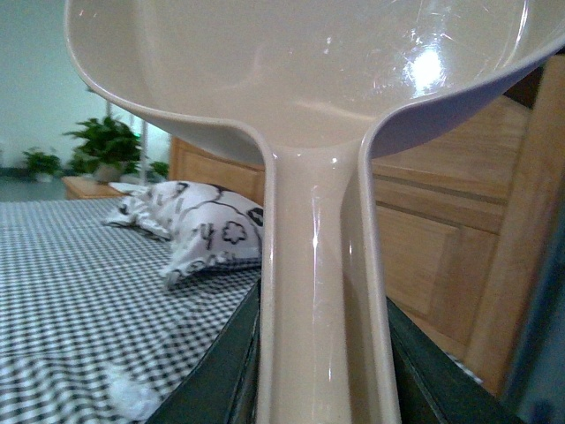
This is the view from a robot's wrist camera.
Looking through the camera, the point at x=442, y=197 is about 69 centimeters away.
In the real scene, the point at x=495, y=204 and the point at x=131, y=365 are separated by 65 centimeters, point to point.
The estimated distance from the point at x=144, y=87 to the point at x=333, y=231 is 14 centimeters.
